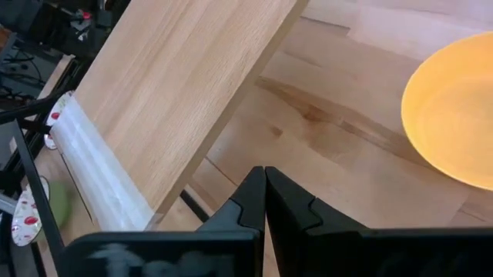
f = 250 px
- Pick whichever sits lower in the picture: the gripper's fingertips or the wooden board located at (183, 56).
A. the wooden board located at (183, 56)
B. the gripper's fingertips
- B
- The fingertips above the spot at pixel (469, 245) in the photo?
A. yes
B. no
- A
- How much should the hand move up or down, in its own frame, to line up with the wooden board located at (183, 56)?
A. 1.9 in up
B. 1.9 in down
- A
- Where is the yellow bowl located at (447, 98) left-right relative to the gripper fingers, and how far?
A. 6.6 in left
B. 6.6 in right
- B
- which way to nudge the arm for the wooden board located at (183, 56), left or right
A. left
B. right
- A
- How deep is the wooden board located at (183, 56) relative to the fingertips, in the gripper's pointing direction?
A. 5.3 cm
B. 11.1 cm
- B
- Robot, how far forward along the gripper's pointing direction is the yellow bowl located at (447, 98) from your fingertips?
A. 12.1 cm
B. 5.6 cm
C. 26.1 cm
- A
